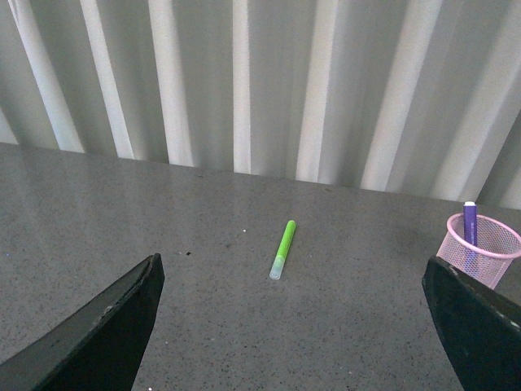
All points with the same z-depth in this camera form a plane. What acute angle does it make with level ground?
59 deg
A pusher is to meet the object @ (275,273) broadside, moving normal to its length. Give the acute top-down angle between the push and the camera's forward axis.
74 deg
